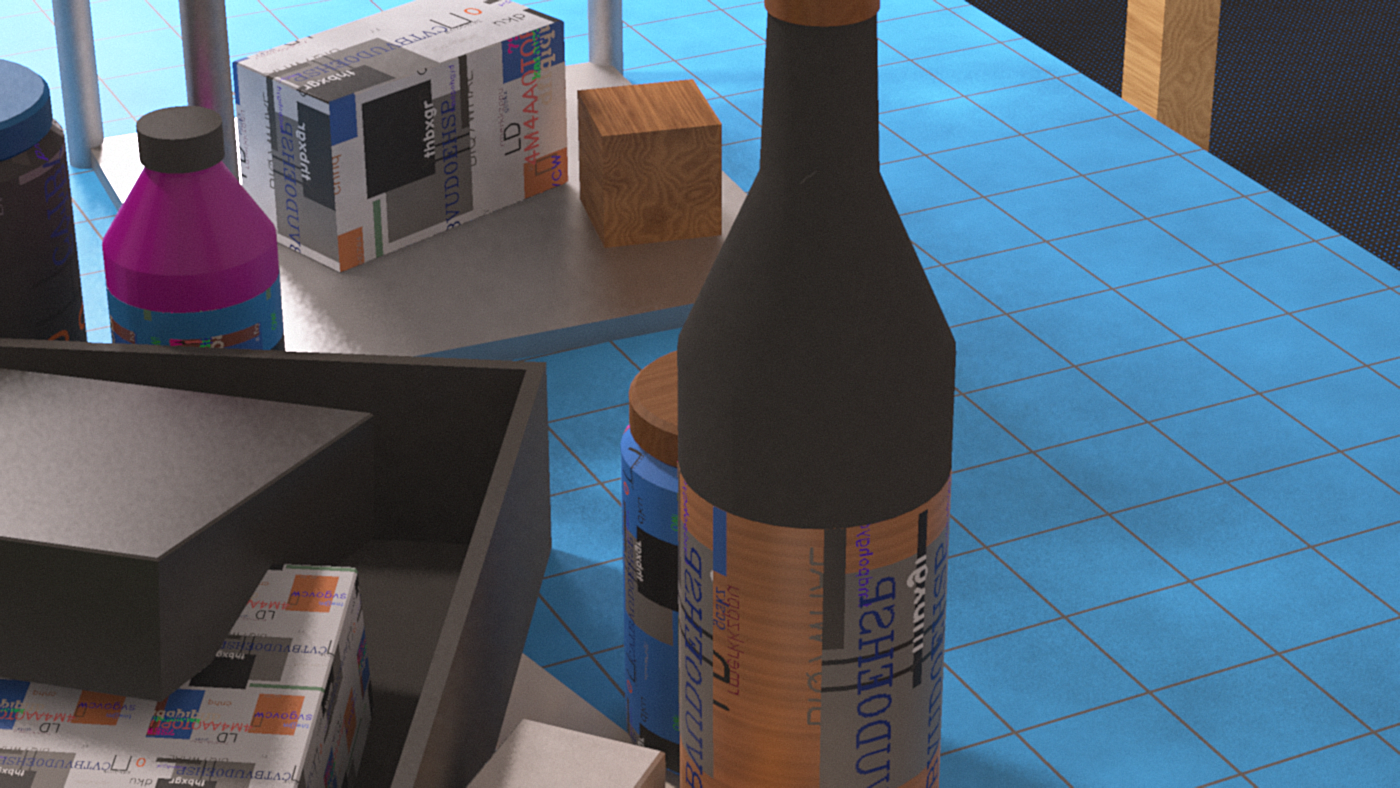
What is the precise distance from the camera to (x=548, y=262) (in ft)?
4.20

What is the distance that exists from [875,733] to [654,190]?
1.573 ft

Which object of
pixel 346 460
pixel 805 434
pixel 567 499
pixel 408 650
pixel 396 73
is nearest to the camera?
pixel 805 434

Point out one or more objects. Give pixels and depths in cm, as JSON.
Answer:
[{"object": "cube", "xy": [650, 162], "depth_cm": 127.8}]

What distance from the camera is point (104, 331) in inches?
49.05

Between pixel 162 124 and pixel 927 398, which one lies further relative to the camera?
pixel 162 124

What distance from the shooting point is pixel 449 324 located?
1.23 m

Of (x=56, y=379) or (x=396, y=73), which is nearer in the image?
(x=56, y=379)

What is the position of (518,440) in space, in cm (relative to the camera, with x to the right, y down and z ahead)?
(-6.0, 1.5, 100.8)

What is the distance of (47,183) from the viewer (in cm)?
109.6

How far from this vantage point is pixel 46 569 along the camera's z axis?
0.86 m

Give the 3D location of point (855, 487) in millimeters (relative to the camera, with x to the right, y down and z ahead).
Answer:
(41, 25, 805)

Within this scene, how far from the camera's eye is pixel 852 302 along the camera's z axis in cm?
79.1

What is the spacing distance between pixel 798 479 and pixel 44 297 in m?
0.41

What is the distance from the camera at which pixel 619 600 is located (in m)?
1.06

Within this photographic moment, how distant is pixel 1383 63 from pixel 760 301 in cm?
299.5

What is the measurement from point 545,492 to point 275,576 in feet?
0.57

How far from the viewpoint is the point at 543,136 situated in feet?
4.36
